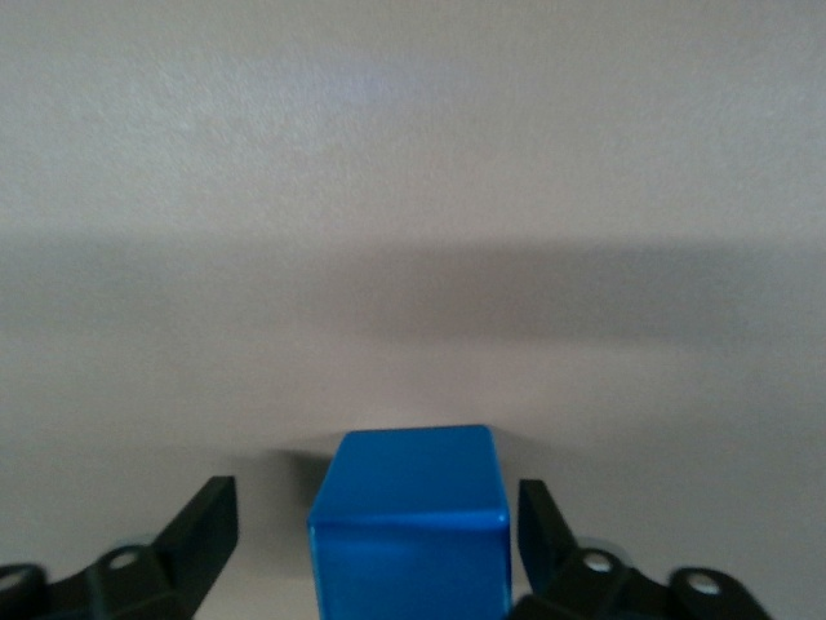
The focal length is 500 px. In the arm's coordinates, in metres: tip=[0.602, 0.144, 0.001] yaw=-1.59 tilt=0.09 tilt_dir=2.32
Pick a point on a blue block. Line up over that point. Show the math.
Blue block: pixel (407, 523)
Spot straight below the gripper: (383, 493)
Offset right in the image ≈ 0.011 m
Offset up in the image ≈ 0.016 m (measured parallel to the ground, though from here the point appears below the landing spot)
Image right, in the arm's axes = (cos(yaw), sin(yaw)) = (cos(-1.59), sin(-1.59)) = (-0.019, -1.000)
Image up, in the arm's axes = (-sin(yaw), cos(yaw)) = (1.000, -0.019)
Move = offset right × image right + offset up × image up = 0.011 × (-0.019, -1.000) + 0.016 × (1.000, -0.019) = (0.016, -0.011) m
Target = tip + move = (0.602, 0.144) + (0.016, -0.011) = (0.618, 0.133) m
Length of the move = √(0.016² + (-0.011)²) = 0.019 m
Lined up already (within 0.02 m)? 0.019 < 0.02, so yes
